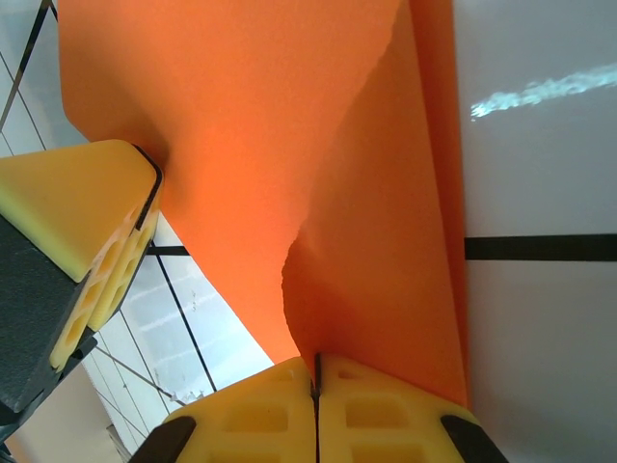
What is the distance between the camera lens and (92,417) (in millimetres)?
594

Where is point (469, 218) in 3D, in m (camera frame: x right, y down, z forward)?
(0.026, -0.003, 0.061)

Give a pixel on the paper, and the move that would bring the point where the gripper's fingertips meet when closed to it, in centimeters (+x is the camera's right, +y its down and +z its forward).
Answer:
(289, 124), offset (-0.6, -5.7, -1.5)

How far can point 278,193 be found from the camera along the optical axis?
0.089 metres

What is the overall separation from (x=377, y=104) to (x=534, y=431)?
6.5 cm

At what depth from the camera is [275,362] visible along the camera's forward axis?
0.125 meters

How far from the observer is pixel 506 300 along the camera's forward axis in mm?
63

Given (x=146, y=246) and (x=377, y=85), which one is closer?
(x=377, y=85)

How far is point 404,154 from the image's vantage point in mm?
63

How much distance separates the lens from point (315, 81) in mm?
69

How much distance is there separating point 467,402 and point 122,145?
10.9cm

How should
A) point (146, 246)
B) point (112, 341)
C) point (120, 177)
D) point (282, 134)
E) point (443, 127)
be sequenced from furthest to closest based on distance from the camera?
point (112, 341)
point (146, 246)
point (120, 177)
point (282, 134)
point (443, 127)

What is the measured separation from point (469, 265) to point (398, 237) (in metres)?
0.013

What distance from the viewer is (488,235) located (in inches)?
2.38

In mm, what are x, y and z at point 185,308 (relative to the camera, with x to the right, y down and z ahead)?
(-53, 31, 163)

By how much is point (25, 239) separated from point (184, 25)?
6.1 centimetres

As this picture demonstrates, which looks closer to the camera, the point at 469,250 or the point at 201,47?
the point at 469,250

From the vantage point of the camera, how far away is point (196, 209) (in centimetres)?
11.8
